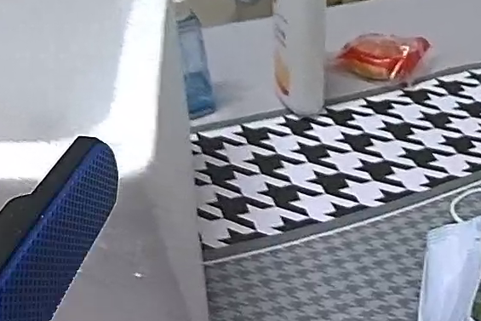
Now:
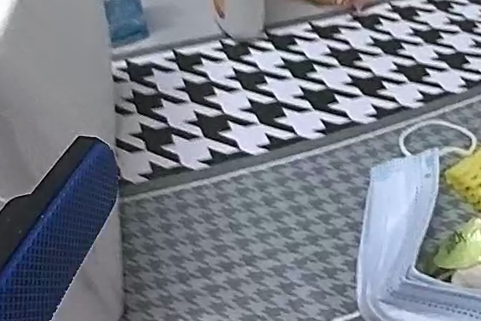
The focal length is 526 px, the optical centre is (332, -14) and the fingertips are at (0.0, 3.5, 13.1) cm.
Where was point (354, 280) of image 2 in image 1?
out of view
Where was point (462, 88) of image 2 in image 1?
out of view
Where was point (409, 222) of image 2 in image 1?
[463, 279]
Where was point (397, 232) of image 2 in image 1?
[453, 288]
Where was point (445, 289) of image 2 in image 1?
out of view
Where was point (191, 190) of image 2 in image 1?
[268, 254]
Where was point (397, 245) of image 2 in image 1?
[453, 299]
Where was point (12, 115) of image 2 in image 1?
[157, 213]
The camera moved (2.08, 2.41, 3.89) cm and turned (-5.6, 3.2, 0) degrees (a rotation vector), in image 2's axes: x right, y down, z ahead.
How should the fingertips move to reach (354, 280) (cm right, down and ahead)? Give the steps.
In image 1: out of view, so can't triangulate
Estimated depth: about 22.2 cm
Right of the camera: about 1.1 cm
Down from the camera: about 14.0 cm
From the fingertips = (right, down, depth) - fingertips = (1.1, 14.0, 22.2) - (0.0, 3.5, 13.1) = (1.1, 10.5, 9.1) cm
Would closing now pinch that exact spot? no
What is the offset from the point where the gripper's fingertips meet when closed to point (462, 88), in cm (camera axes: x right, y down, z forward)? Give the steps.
In image 1: out of view, so can't triangulate
Estimated depth: about 35.1 cm
Right of the camera: about 9.0 cm
Down from the camera: about 7.0 cm
From the fingertips = (right, down, depth) - fingertips = (9.0, 7.0, 35.1) - (0.0, 3.5, 13.1) = (9.0, 3.5, 22.0) cm
Would closing now pinch that exact spot? no
